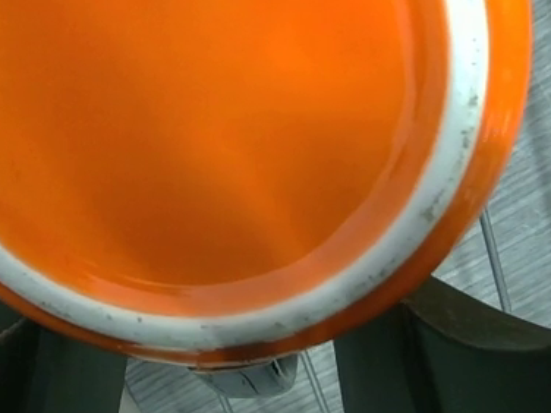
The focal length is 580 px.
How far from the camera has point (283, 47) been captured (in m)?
0.070

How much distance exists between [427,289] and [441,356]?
2.9 centimetres

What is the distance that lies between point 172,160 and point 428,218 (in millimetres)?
33

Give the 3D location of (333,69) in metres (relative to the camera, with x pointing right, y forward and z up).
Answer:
(0.007, 0.071, 0.017)

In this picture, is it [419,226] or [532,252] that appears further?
[532,252]

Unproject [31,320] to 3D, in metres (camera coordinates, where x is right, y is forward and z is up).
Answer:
(-0.034, 0.080, -0.016)

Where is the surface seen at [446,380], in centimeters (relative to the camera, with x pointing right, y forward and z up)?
(1.9, 6.5, -1.9)

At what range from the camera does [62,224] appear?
0.246 ft

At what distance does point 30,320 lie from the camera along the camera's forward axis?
0.080 metres

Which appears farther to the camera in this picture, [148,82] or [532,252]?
[532,252]

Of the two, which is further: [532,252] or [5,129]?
[532,252]

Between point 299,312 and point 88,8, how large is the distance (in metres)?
0.047

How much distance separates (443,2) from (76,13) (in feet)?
0.146

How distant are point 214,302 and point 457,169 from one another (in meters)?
0.035

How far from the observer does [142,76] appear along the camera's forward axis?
7.1cm

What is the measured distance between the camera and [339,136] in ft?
0.238

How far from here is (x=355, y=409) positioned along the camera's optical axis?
112 millimetres

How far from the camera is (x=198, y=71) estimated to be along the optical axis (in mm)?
71

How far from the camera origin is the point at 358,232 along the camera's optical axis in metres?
0.074

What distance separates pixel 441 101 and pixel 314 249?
24 mm

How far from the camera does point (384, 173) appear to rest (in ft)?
0.241
